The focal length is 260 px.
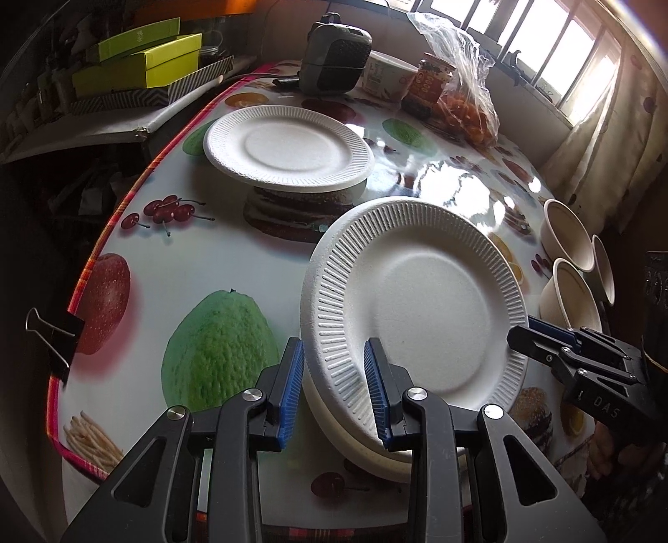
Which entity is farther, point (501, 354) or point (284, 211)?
point (284, 211)

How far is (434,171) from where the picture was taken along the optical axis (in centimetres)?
29.3

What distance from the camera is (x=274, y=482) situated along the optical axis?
10.7 centimetres

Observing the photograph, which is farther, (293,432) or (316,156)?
(316,156)

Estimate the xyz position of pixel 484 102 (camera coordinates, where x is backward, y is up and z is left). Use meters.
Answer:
(-0.376, 0.378, -0.325)

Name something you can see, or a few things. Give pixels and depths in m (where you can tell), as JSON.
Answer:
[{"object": "table", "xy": [217, 259], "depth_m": 0.165}, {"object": "binder clip", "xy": [54, 334]}, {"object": "jar", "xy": [430, 84], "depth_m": 0.333}, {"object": "dark heater", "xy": [336, 54]}, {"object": "white paper plate", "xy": [422, 305], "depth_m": 0.155}, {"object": "cup", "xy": [386, 75], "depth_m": 0.360}]

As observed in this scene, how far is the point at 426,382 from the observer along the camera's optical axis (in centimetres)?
13.5

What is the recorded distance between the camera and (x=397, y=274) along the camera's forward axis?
0.160 metres

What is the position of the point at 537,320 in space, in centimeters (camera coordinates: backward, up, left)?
(-15.8, -3.3, -16.7)

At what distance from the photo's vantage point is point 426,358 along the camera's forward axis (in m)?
0.141

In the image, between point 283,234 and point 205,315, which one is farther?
point 283,234

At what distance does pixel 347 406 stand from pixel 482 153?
52.4 centimetres

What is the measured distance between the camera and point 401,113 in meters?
0.385

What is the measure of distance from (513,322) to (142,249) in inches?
11.22

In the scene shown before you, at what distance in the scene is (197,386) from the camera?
12.4 centimetres

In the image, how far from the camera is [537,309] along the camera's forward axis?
0.728 ft

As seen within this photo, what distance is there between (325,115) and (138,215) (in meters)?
0.245

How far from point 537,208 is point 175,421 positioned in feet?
1.853
